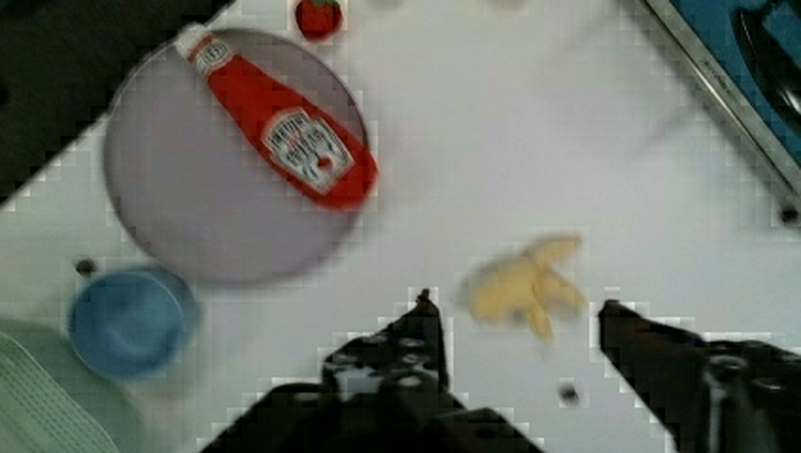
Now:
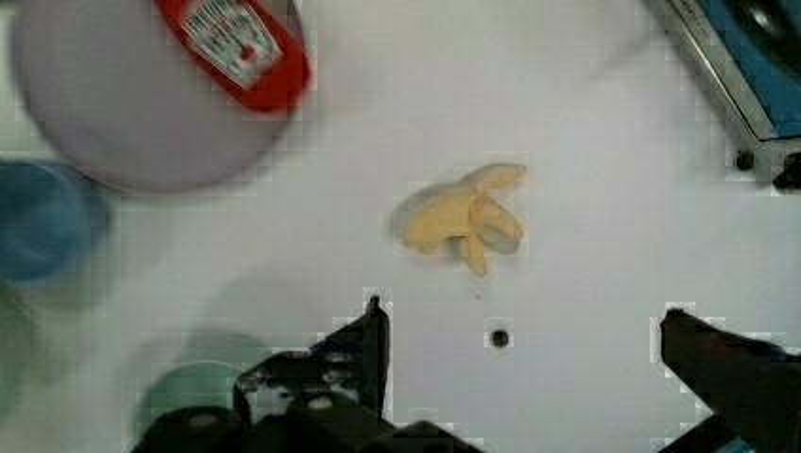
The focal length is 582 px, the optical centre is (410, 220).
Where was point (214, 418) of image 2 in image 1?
on the gripper
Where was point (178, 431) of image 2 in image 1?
on the gripper
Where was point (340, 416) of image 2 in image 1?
on the gripper
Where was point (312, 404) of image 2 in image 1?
on the gripper
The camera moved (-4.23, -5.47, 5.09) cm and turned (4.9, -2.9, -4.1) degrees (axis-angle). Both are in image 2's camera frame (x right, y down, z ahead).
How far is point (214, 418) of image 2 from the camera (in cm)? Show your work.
In image 1: it moves with the camera, so can't triangulate
Depth ~ 9.4 cm
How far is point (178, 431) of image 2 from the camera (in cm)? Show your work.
In image 1: it moves with the camera, so can't triangulate
Depth ~ 9.2 cm
